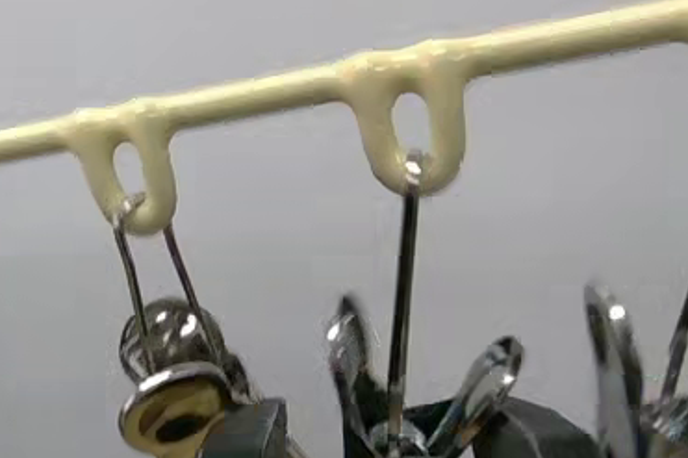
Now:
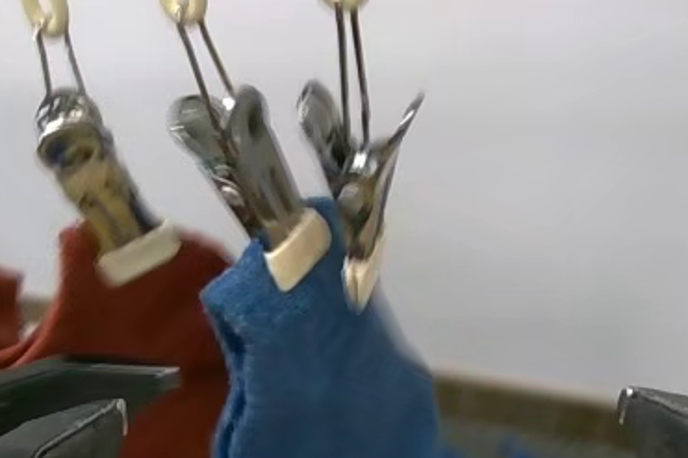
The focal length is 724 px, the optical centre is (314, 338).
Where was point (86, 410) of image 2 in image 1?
on the gripper
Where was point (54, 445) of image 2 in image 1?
on the gripper
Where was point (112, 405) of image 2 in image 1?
on the gripper
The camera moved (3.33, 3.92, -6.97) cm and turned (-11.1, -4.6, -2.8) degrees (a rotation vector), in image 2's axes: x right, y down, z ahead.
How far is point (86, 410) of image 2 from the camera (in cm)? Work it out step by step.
Same point in image 1: it moves with the camera, so can't triangulate
Estimated depth ≈ 9.6 cm
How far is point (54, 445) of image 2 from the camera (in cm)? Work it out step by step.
Same point in image 1: it moves with the camera, so can't triangulate
Estimated depth ≈ 8.1 cm
